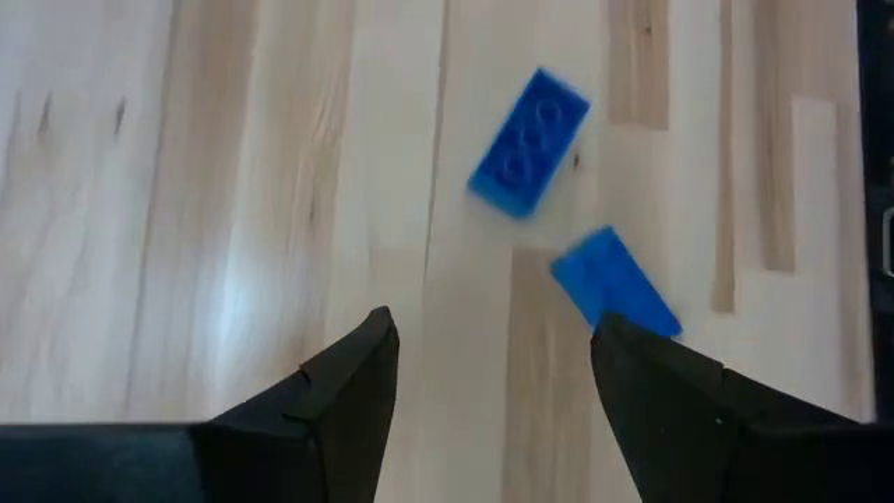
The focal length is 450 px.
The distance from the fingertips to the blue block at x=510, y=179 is 4.5 in.
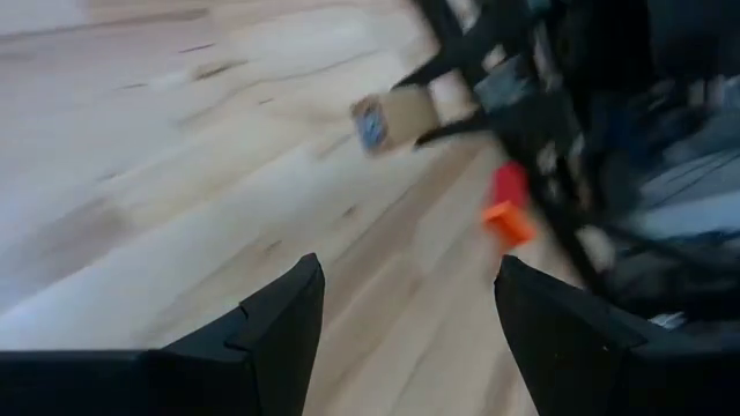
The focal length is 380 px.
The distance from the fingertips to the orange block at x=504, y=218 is 15.9 in.
